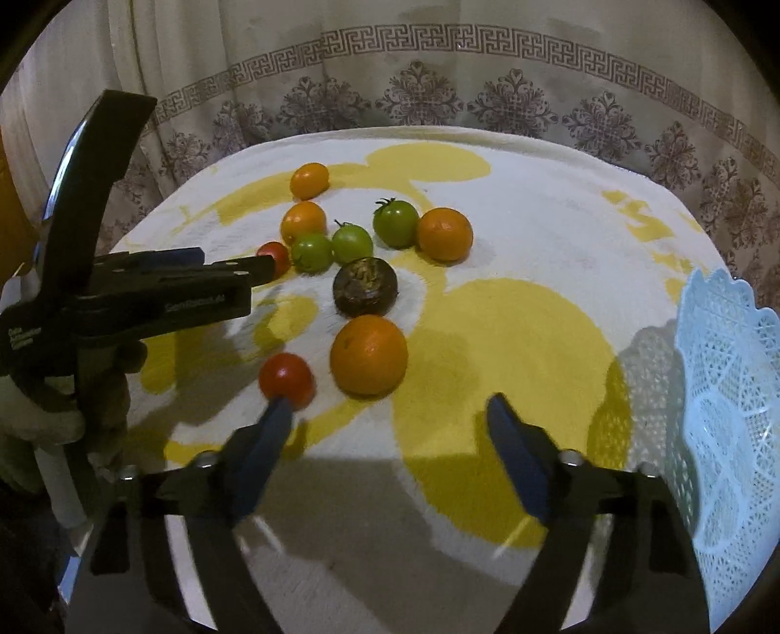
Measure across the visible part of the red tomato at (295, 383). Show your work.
Physical span ≈ 3.0 cm
Edges: (261, 368), (316, 392)
Span in pixels = √((316 - 261)² + (392 - 368)²) = 60 px
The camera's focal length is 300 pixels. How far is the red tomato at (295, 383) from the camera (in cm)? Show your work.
Depth = focal length × physical span / span in pixels = 300 × 3.0 / 60 = 15.0 cm
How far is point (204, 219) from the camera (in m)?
0.28
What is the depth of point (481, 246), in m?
0.21
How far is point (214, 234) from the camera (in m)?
0.26
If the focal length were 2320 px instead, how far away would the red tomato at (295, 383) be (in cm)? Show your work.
Depth = focal length × physical span / span in pixels = 2320 × 3.0 / 60 = 116.0 cm
